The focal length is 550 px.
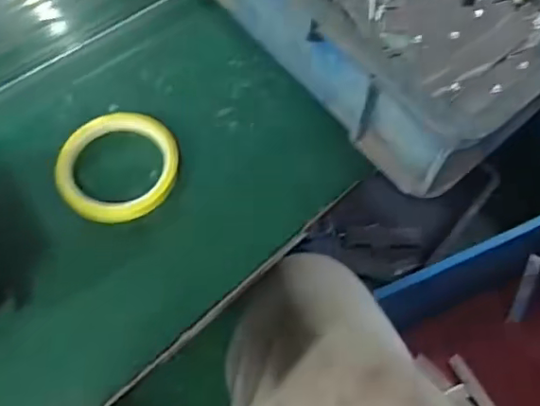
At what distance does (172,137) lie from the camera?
48.3 cm

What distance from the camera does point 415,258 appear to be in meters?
1.109

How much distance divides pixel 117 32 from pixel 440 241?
0.811m

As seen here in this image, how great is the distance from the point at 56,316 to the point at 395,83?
12.93 inches

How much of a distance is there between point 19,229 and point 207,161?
0.497 feet

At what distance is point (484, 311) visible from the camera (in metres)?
1.201

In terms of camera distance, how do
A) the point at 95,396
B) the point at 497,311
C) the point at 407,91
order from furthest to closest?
the point at 497,311, the point at 407,91, the point at 95,396

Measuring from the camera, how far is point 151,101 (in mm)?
510

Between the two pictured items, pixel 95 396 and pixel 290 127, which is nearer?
pixel 95 396

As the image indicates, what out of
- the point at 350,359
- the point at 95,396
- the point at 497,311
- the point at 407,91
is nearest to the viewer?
the point at 95,396

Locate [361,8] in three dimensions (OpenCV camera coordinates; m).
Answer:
(0.086, -0.181, 0.485)

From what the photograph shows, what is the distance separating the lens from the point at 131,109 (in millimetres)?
512

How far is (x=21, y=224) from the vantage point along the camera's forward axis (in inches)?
18.06

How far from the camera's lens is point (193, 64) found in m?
0.520

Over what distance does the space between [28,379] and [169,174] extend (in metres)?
0.171

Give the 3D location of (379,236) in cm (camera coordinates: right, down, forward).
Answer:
(25.0, 6.9, 124.1)

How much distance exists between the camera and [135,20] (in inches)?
21.54

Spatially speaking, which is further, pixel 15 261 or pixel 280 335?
pixel 280 335

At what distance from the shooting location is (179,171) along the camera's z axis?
482mm

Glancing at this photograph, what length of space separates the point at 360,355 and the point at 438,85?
26.7cm

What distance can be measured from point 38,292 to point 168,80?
20.6cm

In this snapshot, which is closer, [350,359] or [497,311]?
[350,359]

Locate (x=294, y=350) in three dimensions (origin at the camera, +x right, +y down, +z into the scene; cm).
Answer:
(2.8, 14.3, 58.1)
